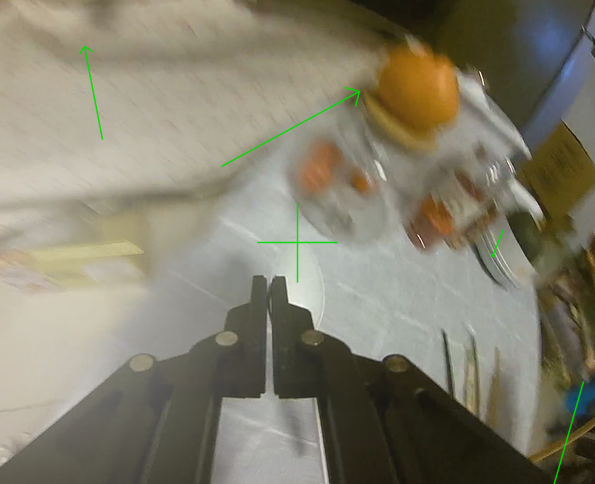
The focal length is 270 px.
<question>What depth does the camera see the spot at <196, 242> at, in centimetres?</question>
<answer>Around 22.1 centimeters.</answer>
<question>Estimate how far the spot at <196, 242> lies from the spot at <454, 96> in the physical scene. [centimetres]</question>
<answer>Best guess: 24.9 centimeters.</answer>
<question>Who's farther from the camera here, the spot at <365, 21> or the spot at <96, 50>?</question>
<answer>The spot at <365, 21> is the farther one.</answer>
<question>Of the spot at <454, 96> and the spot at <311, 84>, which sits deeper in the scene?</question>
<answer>It would be the spot at <311, 84>.</answer>
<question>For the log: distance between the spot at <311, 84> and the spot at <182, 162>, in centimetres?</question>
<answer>They're about 26.2 centimeters apart.</answer>
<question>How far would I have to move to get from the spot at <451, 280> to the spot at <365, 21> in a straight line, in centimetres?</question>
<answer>Roughly 41.3 centimeters in a straight line.</answer>
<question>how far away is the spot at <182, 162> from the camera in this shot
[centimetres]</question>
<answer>The spot at <182, 162> sits about 36.2 centimeters away.</answer>
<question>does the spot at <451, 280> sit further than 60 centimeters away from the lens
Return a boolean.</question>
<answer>false</answer>
